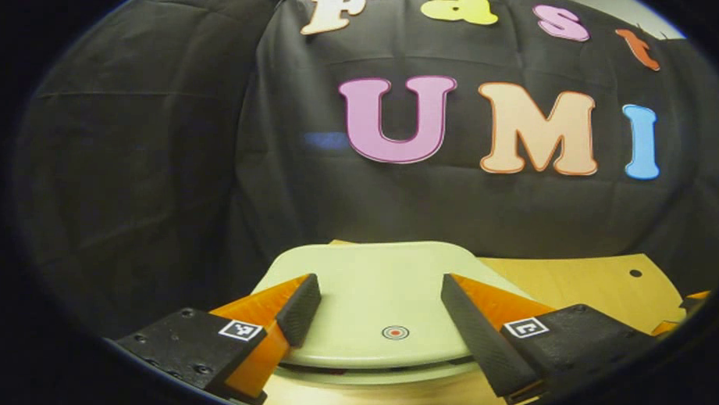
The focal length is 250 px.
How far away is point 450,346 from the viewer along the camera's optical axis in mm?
105

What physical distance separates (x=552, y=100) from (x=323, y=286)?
0.671 m

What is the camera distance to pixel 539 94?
436 millimetres

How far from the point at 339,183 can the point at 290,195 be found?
0.203 meters

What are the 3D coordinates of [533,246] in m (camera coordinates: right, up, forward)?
(0.520, -0.165, 0.599)

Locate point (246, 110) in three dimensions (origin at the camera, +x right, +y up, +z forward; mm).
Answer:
(-389, 340, 714)

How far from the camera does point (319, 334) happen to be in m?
0.123

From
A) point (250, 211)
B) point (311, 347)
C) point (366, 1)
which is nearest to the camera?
point (311, 347)

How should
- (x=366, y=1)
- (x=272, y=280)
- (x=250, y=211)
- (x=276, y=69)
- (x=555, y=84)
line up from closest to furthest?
(x=272, y=280)
(x=555, y=84)
(x=366, y=1)
(x=276, y=69)
(x=250, y=211)

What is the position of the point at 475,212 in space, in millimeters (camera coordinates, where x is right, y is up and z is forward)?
(321, -35, 633)

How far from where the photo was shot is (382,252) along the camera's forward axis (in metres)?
0.250

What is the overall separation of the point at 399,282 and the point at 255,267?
34.03 inches

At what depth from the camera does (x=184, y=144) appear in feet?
1.725

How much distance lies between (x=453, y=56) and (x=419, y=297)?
2.072 ft

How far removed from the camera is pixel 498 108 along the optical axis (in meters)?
0.490

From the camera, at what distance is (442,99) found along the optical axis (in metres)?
0.534

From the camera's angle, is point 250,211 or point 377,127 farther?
point 250,211

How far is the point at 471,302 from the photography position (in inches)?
4.04

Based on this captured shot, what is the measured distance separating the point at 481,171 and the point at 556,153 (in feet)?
0.717

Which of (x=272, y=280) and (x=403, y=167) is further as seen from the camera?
(x=403, y=167)

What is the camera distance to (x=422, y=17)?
487 mm

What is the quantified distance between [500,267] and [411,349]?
646 mm

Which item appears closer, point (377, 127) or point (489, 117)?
point (489, 117)
